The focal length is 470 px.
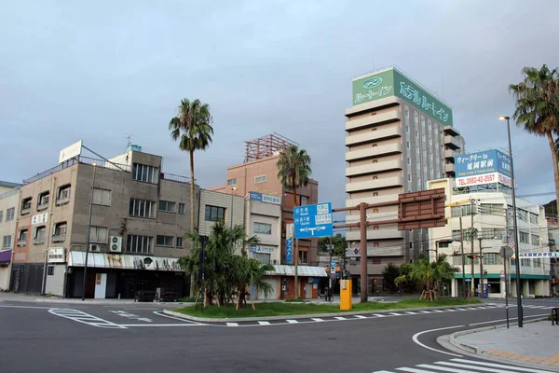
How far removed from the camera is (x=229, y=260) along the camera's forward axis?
25.9 meters

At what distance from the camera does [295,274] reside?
47469 millimetres

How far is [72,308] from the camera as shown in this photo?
2916 centimetres

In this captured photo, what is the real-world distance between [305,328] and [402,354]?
7.31 meters

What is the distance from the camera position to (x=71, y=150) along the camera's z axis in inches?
1857

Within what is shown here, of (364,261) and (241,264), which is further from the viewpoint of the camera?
(364,261)

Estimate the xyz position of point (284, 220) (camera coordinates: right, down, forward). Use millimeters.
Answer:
(643, 4270, 59312)

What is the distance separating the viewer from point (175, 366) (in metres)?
10.3

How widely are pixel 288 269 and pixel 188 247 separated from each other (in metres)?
12.9

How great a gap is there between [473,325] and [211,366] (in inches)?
688

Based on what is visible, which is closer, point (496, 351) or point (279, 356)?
point (279, 356)

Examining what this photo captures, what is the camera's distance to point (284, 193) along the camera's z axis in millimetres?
64375

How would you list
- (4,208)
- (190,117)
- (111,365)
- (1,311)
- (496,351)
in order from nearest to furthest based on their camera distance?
(111,365), (496,351), (1,311), (190,117), (4,208)

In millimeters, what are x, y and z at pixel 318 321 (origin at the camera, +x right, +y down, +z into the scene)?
(2014, 7014, 24609)

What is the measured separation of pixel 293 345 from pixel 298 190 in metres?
49.3

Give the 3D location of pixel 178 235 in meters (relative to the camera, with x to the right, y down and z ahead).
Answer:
(-10.37, 5.02, 48.44)

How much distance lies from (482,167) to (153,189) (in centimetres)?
5286

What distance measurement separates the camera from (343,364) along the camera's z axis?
11.5 meters

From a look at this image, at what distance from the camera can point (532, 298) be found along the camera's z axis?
220 ft

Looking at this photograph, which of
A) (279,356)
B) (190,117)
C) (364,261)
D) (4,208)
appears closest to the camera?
(279,356)

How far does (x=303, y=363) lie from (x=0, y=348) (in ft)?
25.1

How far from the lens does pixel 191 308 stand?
26969 mm

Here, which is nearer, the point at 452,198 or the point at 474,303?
the point at 474,303
